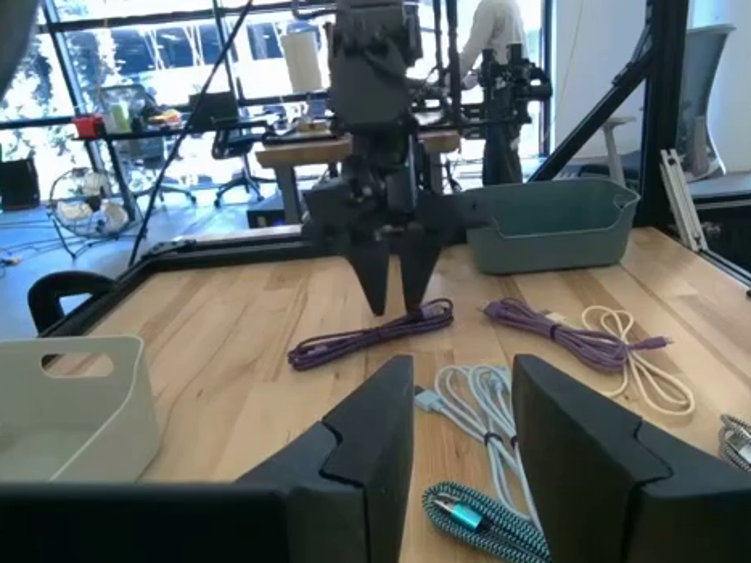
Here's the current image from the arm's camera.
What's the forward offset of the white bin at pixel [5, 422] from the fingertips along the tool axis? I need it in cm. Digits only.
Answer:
23.2
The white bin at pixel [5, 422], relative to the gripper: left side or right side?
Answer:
left
